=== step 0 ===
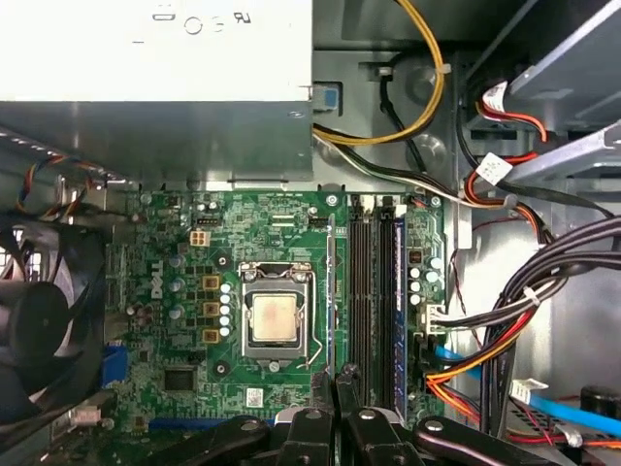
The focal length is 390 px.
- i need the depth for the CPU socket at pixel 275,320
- 0.262 m
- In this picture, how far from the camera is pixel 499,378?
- 0.213 m
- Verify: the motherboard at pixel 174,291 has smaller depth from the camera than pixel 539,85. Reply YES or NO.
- NO
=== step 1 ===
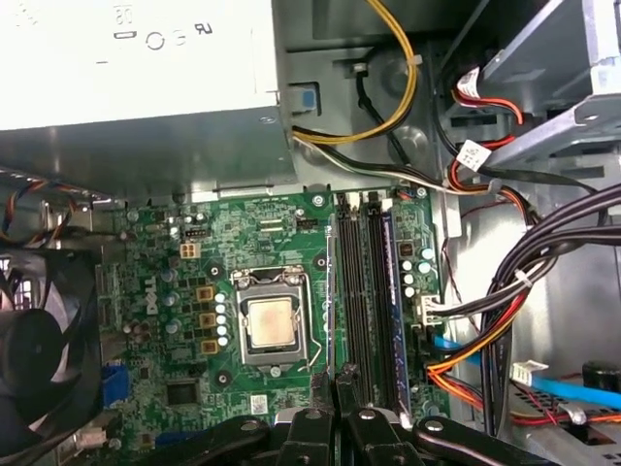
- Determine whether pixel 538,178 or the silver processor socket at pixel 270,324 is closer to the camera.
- pixel 538,178
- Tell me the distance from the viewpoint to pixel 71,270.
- 0.204 m
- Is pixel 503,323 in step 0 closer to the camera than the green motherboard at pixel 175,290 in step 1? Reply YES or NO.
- YES
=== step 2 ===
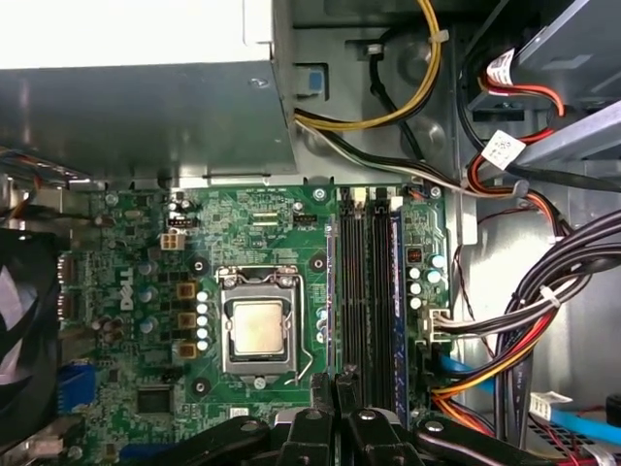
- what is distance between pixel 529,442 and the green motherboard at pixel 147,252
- 0.243 m
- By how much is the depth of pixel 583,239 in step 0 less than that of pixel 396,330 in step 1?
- 0.045 m
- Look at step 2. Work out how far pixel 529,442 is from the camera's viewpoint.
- 0.201 m
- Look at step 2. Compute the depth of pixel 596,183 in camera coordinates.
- 0.173 m
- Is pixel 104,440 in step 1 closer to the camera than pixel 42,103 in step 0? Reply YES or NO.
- NO
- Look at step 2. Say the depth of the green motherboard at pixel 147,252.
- 0.242 m
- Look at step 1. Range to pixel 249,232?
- 0.271 m
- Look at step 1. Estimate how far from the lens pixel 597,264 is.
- 0.285 m
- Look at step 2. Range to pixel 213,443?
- 0.091 m
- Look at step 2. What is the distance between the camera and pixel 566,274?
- 0.184 m
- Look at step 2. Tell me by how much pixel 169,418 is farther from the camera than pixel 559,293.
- 0.057 m
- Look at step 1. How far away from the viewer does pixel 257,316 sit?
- 0.262 m
